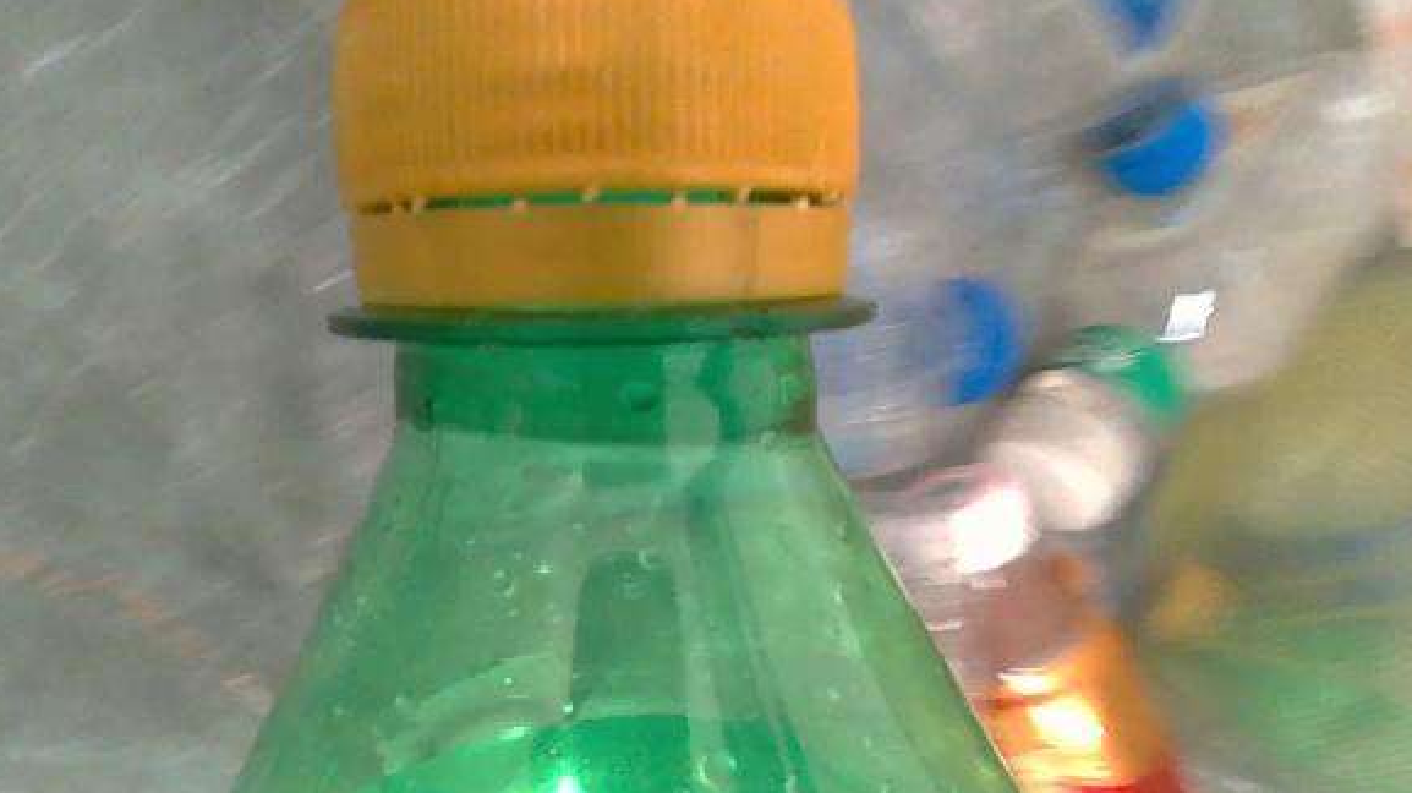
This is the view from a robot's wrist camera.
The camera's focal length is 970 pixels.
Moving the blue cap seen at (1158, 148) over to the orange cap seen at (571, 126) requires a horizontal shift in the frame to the left.
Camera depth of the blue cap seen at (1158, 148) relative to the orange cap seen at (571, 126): farther.
